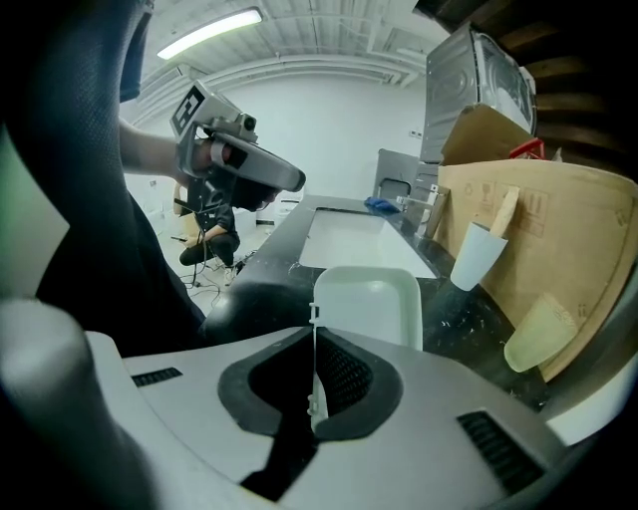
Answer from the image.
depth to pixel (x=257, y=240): 2158 millimetres
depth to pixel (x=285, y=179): 143 millimetres
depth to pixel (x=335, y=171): 2167 millimetres
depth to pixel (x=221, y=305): 175 millimetres
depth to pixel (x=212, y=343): 130 millimetres
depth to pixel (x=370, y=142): 1916 millimetres
